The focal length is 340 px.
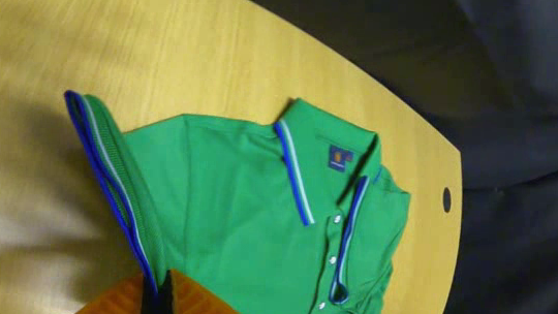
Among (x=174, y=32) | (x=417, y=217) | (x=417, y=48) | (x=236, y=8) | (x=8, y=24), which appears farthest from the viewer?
(x=417, y=217)

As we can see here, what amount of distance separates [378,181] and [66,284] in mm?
350

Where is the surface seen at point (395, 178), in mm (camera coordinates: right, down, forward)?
(164, 33, 441)

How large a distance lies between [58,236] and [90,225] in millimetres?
22

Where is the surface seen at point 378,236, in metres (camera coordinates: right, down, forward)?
(0.125, 0.104, 0.375)

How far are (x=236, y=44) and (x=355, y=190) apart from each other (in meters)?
0.21

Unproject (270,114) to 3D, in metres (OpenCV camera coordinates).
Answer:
(-0.007, -0.044, 0.300)

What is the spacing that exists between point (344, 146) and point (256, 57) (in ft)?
0.47

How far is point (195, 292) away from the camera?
0.397ft

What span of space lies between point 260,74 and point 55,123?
7.57 inches

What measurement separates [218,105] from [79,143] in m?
0.12

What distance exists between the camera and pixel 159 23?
23.8 cm

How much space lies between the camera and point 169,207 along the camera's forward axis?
0.693 feet

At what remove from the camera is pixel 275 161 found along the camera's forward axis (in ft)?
0.94

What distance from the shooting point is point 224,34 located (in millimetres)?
284

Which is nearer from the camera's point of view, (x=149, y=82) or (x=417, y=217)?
(x=149, y=82)

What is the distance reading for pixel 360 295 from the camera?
1.117 ft

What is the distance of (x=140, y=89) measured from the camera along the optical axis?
21.5cm

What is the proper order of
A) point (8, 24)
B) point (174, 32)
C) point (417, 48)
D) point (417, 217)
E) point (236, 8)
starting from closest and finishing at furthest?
point (8, 24) < point (174, 32) < point (236, 8) < point (417, 48) < point (417, 217)

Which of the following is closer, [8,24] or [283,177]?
[8,24]

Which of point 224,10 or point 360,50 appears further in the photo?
point 360,50

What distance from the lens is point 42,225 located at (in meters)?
0.15

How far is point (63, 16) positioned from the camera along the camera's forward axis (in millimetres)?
181
